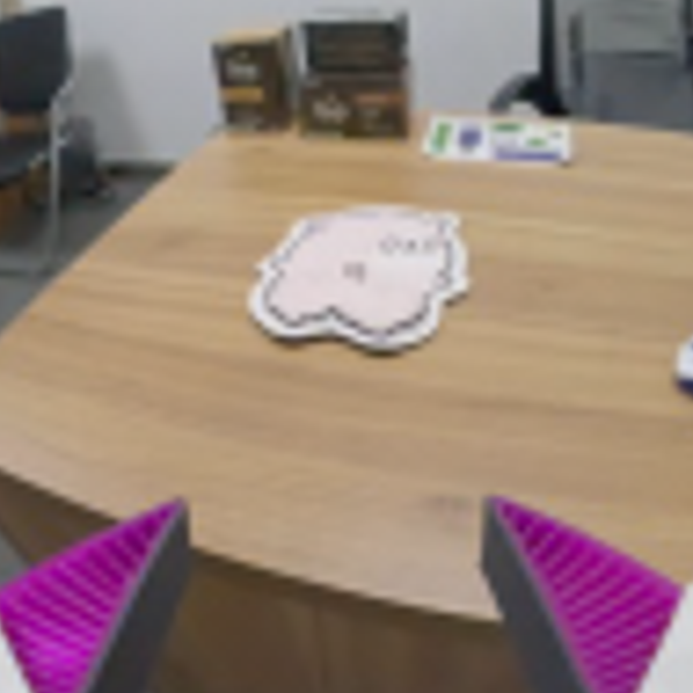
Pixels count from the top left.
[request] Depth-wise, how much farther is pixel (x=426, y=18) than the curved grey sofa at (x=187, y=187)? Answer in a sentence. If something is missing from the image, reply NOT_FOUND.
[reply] NOT_FOUND
[request] Give me the depth of pixel (x=682, y=361). Tell me briefly.
[reply] About 45.6 cm.
[request] Point to the large wooden table. If something is missing from the image, reply NOT_FOUND.
[reply] (x=455, y=397)
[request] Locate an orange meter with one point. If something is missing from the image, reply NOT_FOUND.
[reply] NOT_FOUND
